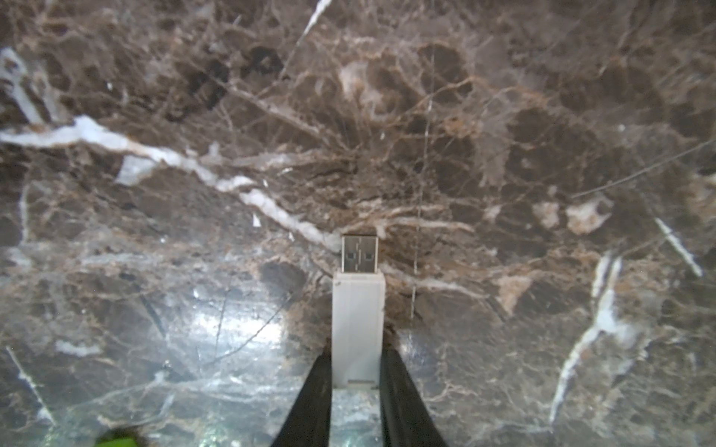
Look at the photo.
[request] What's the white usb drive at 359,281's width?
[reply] 18 mm.
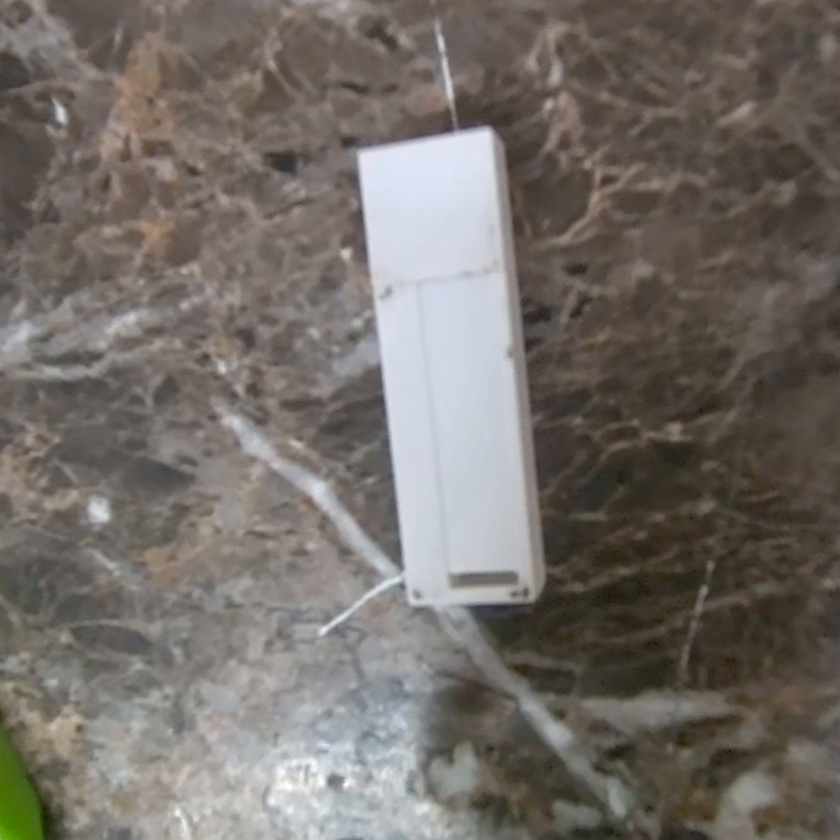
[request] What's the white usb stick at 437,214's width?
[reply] 19 mm.
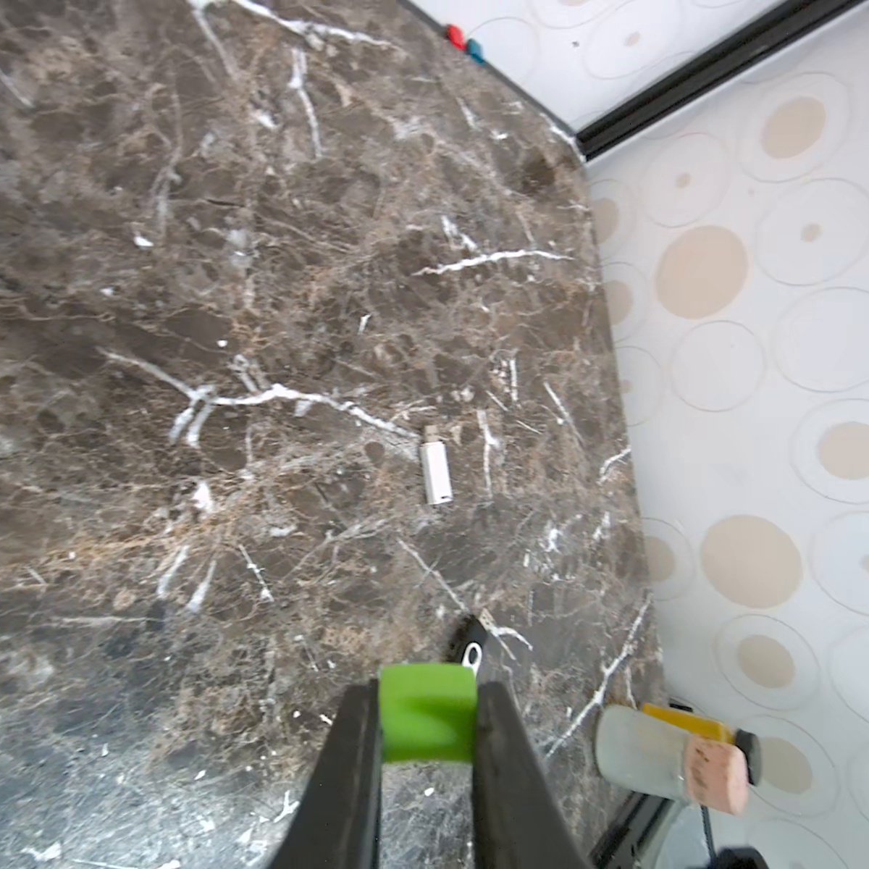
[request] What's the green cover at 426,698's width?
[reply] 17 mm.
